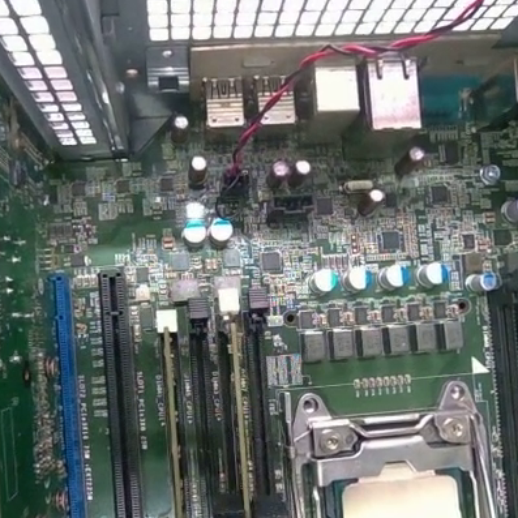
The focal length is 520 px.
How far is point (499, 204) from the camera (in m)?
0.197
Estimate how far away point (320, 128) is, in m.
0.179
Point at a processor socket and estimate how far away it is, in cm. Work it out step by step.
Position in the image: (394, 509)
Opposite edges: (291, 500), (493, 486)
Apparent size = √((493 - 291)² + (500 - 486)²) = 202 px
Physical size ≈ 7.4 cm
Depth = focal length · physical size / apparent size = 520 · 7.4 / 202 = 19.0 cm
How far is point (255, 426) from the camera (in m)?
0.180
